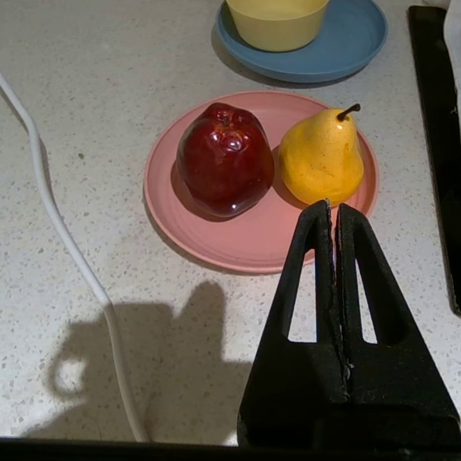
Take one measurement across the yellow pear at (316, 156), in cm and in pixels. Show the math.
Real size: about 6.3 cm
Edges: (280, 160), (360, 153)
Size in the image = sqrt((360 - 280)^2 + (160 - 153)^2) = 80 px
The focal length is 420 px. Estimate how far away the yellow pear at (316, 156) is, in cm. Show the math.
Distance from the camera = focal length * real size / size in the image = 420 * 6.3 / 80 = 33.1 cm
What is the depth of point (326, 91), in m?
0.456
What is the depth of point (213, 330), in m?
0.301
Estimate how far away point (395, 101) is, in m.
0.455
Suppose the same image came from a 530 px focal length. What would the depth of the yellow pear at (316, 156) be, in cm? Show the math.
Distance from the camera = focal length * real size / size in the image = 530 * 6.3 / 80 = 41.7 cm
